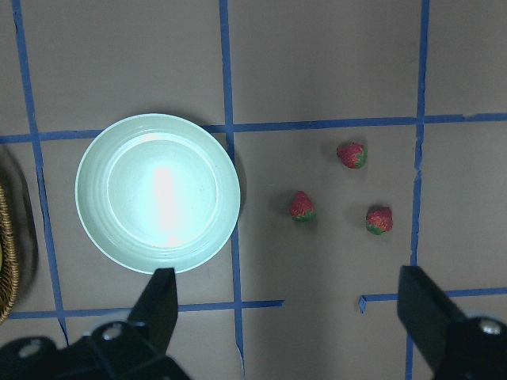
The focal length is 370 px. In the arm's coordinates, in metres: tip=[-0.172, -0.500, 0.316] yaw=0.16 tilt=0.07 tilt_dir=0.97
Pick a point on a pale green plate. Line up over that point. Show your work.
Pale green plate: at (157, 185)
Spot straight below the gripper: (262, 180)
Error right in the picture ≈ -0.131 m
Error up in the picture ≈ -0.003 m
Picture right, in the arm's axes = (cos(yaw), sin(yaw)) = (cos(0.16), sin(0.16)) = (0.987, 0.159)
Picture up, in the arm's axes = (-sin(yaw), cos(yaw)) = (-0.159, 0.987)
Move = error right · picture right + error up · picture up = -0.131 · (0.987, 0.159) + (-0.003) · (-0.159, 0.987) = (-0.129, -0.024) m
Target = tip + move = (-0.172, -0.500) + (-0.129, -0.024) = (-0.301, -0.524) m
Distance to move = √((-0.129)² + (-0.024)²) = 0.131 m
Lined up before the move (within 0.02 m)? 0.131 ≥ 0.02, so no
